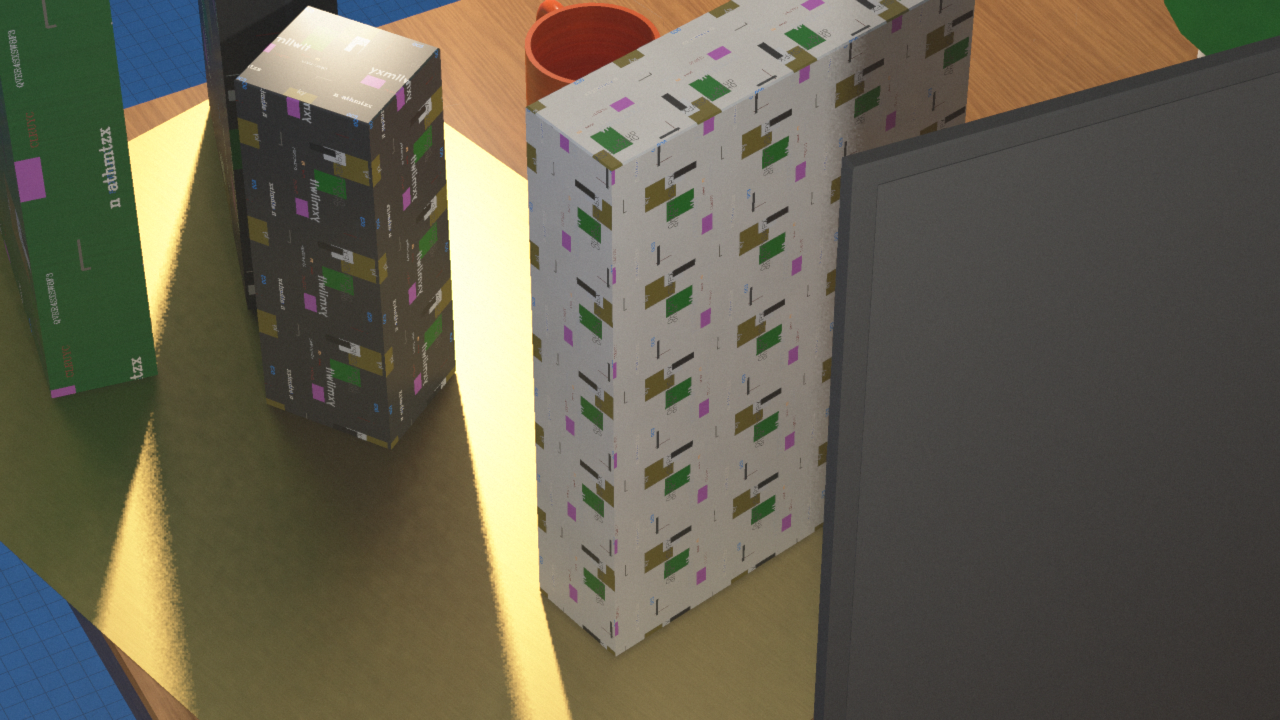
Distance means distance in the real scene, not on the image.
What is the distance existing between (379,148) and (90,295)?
7.83 inches

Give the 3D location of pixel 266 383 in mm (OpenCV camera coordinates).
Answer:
(-186, 12, 1702)

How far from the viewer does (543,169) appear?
1.43 m

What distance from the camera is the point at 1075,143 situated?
1109mm

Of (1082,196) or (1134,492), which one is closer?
(1082,196)

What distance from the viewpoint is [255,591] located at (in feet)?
5.31

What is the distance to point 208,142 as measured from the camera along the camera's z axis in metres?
1.87

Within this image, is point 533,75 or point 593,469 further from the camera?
point 533,75

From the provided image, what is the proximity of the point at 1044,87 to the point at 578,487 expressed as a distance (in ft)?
1.61

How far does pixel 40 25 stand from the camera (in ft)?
5.14

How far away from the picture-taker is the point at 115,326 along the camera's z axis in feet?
5.57

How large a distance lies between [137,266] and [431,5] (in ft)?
4.89

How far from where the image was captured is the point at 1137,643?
4.263 feet

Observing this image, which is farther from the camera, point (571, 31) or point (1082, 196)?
point (571, 31)

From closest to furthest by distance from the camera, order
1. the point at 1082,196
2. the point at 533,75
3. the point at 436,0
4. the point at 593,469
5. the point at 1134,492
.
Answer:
the point at 1082,196
the point at 1134,492
the point at 593,469
the point at 533,75
the point at 436,0

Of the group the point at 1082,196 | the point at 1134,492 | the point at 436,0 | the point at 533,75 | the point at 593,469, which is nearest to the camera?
the point at 1082,196

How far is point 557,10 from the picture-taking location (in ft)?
5.98

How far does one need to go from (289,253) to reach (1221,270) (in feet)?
1.91

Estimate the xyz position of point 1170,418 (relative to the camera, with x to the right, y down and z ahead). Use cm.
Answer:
(18.9, 2.1, 122.0)

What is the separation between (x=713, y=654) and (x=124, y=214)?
1.172 feet

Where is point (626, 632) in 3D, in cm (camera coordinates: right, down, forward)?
(-0.6, 12.6, 158.1)

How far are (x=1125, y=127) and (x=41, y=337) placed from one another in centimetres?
73.8

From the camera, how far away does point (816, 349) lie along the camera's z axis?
1562 millimetres
